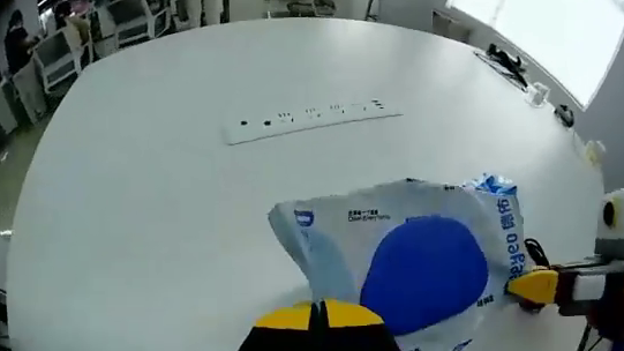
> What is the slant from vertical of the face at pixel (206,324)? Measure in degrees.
90
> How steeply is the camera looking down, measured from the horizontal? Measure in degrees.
50
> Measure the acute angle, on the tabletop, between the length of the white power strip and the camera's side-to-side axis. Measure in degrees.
20
